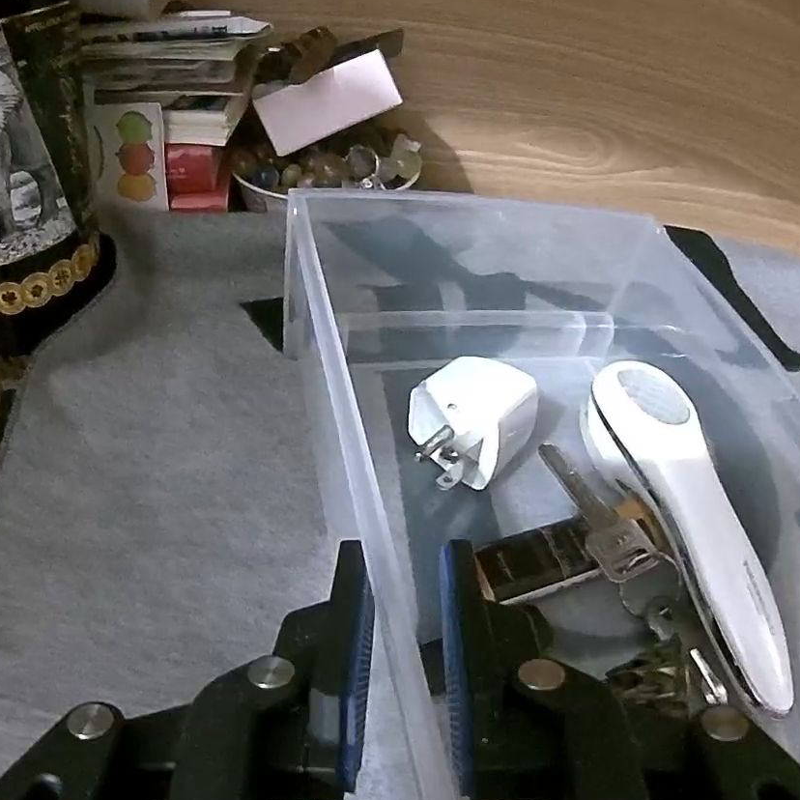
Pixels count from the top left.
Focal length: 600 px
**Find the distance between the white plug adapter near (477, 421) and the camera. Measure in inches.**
The depth is 8 in.

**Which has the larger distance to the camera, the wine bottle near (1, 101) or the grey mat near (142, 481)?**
It's the grey mat.

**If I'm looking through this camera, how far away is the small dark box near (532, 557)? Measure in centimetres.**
That's 19 cm.

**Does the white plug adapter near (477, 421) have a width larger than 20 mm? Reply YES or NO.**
YES.

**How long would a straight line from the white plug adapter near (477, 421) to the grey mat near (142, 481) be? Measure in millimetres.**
Approximately 120 mm.

